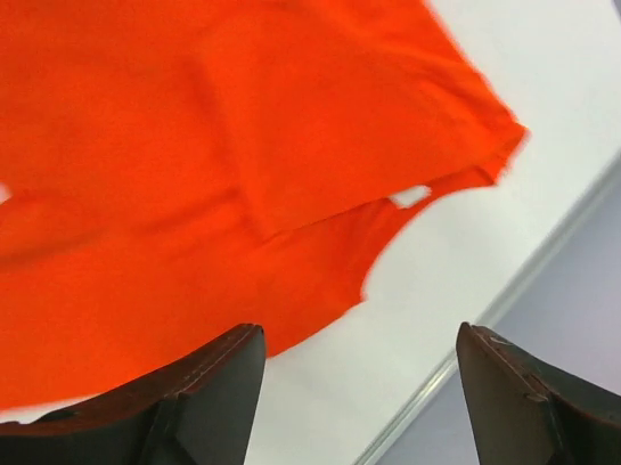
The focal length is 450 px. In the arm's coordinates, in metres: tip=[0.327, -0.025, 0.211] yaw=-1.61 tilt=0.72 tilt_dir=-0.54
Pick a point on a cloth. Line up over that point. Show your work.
Cloth: at (201, 151)
Going straight down, the gripper lands at: (248, 233)
Gap right in the picture ≈ -0.029 m
Gap up in the picture ≈ 0.059 m
Picture right, in the arm's axes = (cos(yaw), sin(yaw)) = (cos(-1.61), sin(-1.61)) = (-0.039, -0.999)
Picture up, in the arm's axes = (-sin(yaw), cos(yaw)) = (0.999, -0.039)
Move = gap right * picture right + gap up * picture up = -0.029 * (-0.039, -0.999) + 0.059 * (0.999, -0.039) = (0.060, 0.027) m
Target = tip + move = (0.327, -0.025) + (0.060, 0.027) = (0.387, 0.002) m
Distance to move = sqrt(0.060^2 + 0.027^2) = 0.066 m
Lined up before the move (within 0.02 m)? 0.066 >= 0.02, so no
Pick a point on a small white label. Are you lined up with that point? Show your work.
Small white label: at (406, 198)
Going straight down, the gripper lands at: (248, 233)
Gap right in the picture ≈ 0.132 m
Gap up in the picture ≈ 0.021 m
Picture right, in the arm's axes = (cos(yaw), sin(yaw)) = (cos(-1.61), sin(-1.61)) = (-0.039, -0.999)
Picture up, in the arm's axes = (-sin(yaw), cos(yaw)) = (0.999, -0.039)
Move = gap right * picture right + gap up * picture up = 0.132 * (-0.039, -0.999) + 0.021 * (0.999, -0.039) = (0.016, -0.133) m
Target = tip + move = (0.327, -0.025) + (0.016, -0.133) = (0.343, -0.158) m
Distance to move = sqrt(0.016^2 + (-0.133)^2) = 0.134 m
Lined up (within 0.02 m)? 0.134 >= 0.02, so no
